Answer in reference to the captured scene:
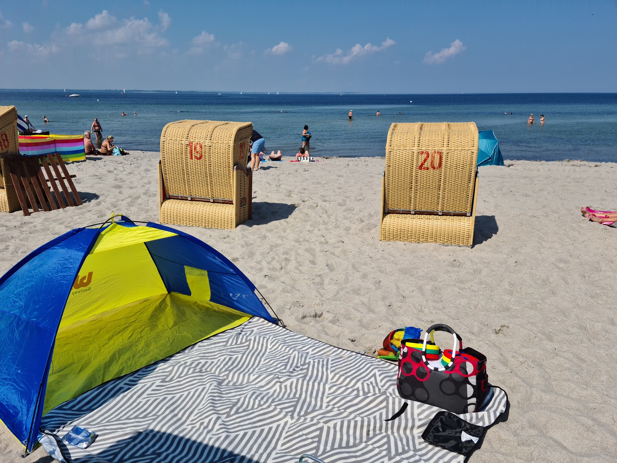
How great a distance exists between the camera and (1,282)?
14.0ft

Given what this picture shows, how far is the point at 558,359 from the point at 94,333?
455 centimetres

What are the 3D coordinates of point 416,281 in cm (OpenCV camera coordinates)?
(141, 65, 616)

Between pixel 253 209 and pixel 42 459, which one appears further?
pixel 253 209

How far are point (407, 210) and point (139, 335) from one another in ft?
14.9

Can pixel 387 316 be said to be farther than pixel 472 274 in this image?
No

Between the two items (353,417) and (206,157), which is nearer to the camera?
(353,417)

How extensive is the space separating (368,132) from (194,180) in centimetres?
2660

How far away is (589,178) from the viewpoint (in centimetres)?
1198

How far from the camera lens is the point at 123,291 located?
532 cm

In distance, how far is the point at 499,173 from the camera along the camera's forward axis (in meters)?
12.9

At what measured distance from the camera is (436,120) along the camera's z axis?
5047 cm

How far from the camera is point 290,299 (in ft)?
18.8

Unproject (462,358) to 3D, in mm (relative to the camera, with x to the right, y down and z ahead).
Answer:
(1158, 955, 3561)

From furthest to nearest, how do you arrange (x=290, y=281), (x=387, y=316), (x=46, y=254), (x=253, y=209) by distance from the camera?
(x=253, y=209), (x=290, y=281), (x=387, y=316), (x=46, y=254)

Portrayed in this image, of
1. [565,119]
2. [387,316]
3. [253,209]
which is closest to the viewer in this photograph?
[387,316]

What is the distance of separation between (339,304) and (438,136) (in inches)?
129

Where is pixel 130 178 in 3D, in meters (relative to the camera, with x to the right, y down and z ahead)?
(-4.37, -1.29, 11.61)

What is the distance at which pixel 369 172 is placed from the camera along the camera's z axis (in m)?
13.4

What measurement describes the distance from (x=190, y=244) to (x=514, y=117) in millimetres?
54628

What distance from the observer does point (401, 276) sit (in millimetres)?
6340

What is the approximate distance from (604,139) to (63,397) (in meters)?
31.8

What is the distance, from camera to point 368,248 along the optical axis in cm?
738
